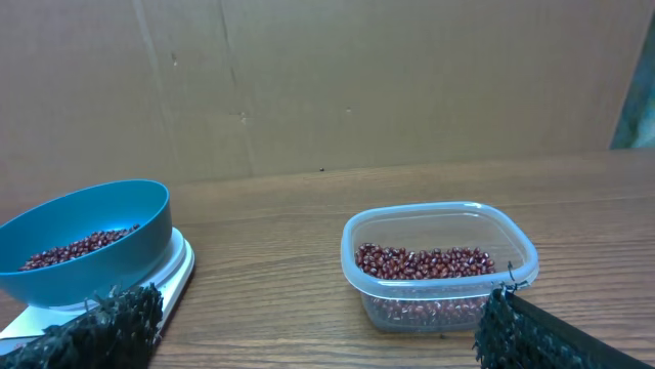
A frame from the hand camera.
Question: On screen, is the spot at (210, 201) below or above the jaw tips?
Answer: In the photo, the spot at (210, 201) is above the jaw tips.

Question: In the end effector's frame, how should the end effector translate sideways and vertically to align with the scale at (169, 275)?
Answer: To line the gripper up with the scale at (169, 275) in its own frame, it should move 0.168 metres left and 0.166 metres down.

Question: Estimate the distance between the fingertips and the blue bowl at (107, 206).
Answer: The fingertips are 0.414 metres from the blue bowl at (107, 206).

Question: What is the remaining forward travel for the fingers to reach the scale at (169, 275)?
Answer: Close to 0.209 metres.

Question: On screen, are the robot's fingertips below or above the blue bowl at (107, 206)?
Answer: The robot's fingertips appear below the blue bowl at (107, 206) in the image.

